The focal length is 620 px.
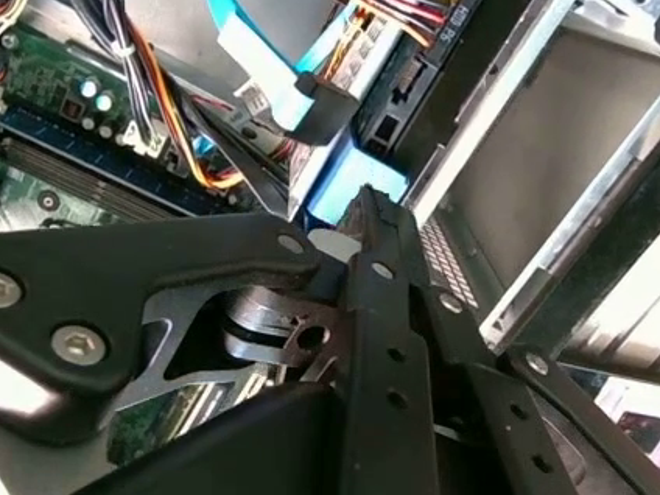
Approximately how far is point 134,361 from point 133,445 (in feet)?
1.26

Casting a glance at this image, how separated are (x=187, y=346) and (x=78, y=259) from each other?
0.095 feet

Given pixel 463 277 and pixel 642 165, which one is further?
pixel 463 277

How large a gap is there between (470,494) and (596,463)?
32mm

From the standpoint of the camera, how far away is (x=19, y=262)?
0.08 metres

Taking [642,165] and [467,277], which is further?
[467,277]

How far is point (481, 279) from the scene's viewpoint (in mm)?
272

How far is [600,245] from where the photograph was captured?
0.634 ft

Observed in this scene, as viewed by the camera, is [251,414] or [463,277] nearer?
[251,414]

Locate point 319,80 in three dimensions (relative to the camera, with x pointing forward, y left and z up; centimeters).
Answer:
(13.3, 0.2, 3.6)

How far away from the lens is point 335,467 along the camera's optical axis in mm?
70

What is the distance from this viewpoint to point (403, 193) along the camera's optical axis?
8.07 inches

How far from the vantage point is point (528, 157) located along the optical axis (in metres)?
0.29

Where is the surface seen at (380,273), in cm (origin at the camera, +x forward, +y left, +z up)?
(12.0, -1.0, -0.5)

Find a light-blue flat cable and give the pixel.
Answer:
(252,33)

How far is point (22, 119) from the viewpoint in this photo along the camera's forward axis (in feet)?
1.02

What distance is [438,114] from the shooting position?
195 millimetres

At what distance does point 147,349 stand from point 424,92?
0.13 meters
